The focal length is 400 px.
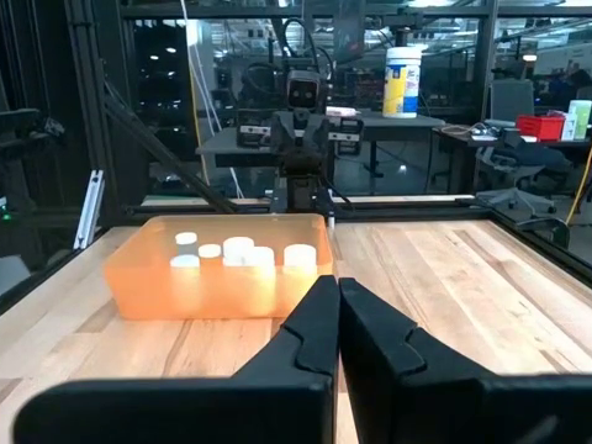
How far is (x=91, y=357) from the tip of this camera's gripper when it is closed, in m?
0.383

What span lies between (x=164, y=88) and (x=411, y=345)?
375.9cm

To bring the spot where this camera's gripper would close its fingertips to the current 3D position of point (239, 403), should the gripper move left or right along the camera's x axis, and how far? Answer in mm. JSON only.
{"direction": "left", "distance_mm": 18}

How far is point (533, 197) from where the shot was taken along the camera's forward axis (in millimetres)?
3147

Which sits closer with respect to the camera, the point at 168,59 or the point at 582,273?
the point at 582,273

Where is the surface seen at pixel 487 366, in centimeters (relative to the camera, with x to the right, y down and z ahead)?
(18.3, 13.8, 37.3)

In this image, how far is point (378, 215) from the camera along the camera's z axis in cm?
79.6

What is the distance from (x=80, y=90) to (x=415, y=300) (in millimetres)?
651

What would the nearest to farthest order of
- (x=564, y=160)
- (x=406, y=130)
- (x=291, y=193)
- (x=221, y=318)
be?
(x=221, y=318), (x=291, y=193), (x=406, y=130), (x=564, y=160)

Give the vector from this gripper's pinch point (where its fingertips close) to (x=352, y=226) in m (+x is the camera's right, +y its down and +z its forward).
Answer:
(0.094, -0.011, 0.648)

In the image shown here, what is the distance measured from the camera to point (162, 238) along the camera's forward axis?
609 mm

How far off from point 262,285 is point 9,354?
26.6cm

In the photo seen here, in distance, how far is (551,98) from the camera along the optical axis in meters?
3.304

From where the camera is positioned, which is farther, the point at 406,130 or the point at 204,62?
the point at 204,62

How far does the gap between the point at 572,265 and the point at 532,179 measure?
307.9 centimetres

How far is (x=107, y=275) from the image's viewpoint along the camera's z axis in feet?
1.459

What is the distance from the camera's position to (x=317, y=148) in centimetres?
56.4

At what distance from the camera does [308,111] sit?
1.929 feet

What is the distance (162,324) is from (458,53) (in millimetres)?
3530

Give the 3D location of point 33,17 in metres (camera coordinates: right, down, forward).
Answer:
(-1.380, -1.074, 2.108)

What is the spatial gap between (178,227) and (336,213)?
0.311 meters

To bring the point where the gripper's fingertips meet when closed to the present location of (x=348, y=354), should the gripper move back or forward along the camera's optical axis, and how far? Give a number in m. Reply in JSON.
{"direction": "back", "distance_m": 0.022}

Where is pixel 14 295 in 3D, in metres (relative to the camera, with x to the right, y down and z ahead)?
(-0.361, 0.094, 0.512)

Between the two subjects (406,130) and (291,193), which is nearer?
(291,193)

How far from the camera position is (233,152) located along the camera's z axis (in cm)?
129.3

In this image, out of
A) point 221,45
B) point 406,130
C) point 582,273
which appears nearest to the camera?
point 582,273

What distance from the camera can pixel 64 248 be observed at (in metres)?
0.680
